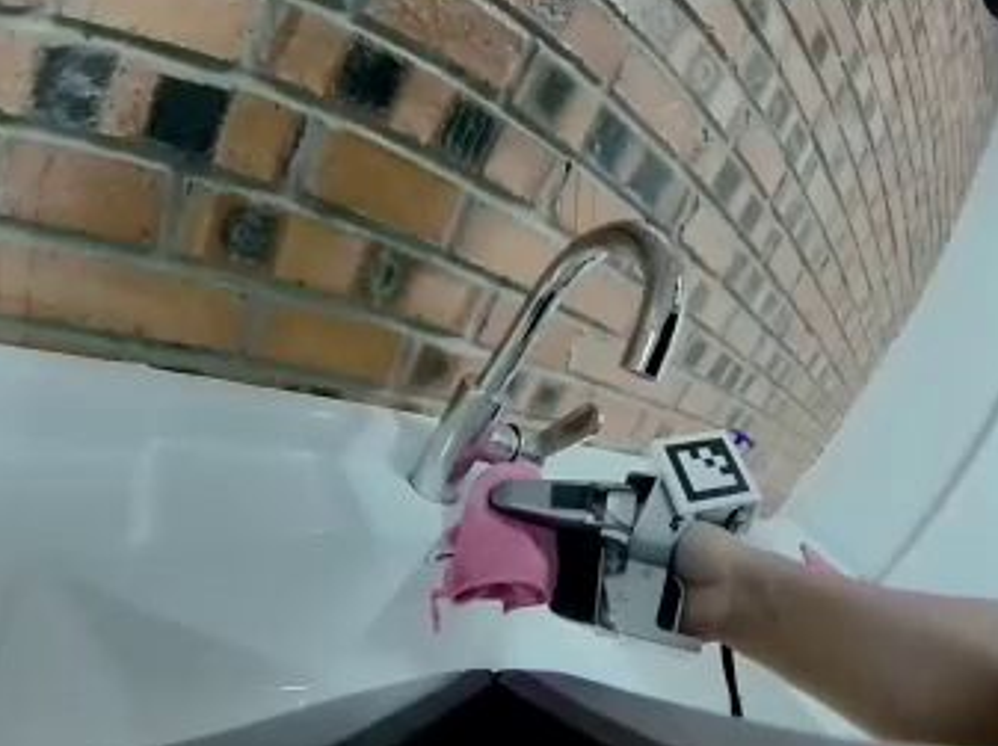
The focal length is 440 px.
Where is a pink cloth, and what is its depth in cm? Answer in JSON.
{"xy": [501, 560], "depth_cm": 30.9}
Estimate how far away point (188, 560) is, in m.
0.236
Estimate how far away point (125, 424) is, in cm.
25.9
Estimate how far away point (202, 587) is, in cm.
23.1
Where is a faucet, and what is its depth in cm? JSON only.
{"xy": [475, 430], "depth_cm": 35.6}
